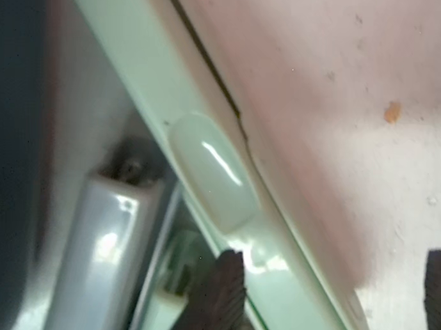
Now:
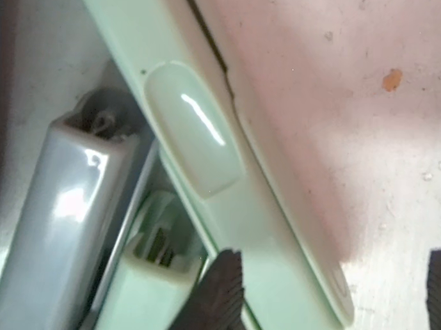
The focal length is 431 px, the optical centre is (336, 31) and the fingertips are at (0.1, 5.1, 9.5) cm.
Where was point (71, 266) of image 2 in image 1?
[107, 306]
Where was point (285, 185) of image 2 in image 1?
[297, 216]
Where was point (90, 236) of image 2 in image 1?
[123, 277]
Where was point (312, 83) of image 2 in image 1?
[319, 121]
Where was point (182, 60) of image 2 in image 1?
[200, 110]
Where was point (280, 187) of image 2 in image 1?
[292, 218]
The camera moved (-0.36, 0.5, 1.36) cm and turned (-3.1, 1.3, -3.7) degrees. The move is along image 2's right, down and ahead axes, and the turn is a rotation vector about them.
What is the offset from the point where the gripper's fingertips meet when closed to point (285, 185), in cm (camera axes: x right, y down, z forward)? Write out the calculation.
Match in image 1: (297, 216)
Lens distortion: small
Corrected for the turn = (297, 216) rotated by (3.1, -1.3, 3.7) degrees = (277, 186)
Disparity in x = 277 − 285 = -8 px, too small to triangulate
Estimated depth ≈ 12.4 cm
Right of the camera ≈ -1.5 cm
Down from the camera ≈ 4.1 cm
Offset = (right, down, depth) − fingertips = (-1.5, 4.1, 12.4) − (0.1, 5.1, 9.5) = (-1.6, -1.0, 2.9) cm
Between the fingers? no
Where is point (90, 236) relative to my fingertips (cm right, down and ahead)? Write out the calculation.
Match in image 1: (123, 277)
Lens distortion: small, but non-square pixels can throw off triangulation
Estimated depth ≈ 11.2 cm
Right of the camera ≈ -6.4 cm
Down from the camera ≈ 5.0 cm
Offset = (right, down, depth) − fingertips = (-6.4, 5.0, 11.2) − (0.1, 5.1, 9.5) = (-6.5, -0.1, 1.7) cm
Between the fingers? no
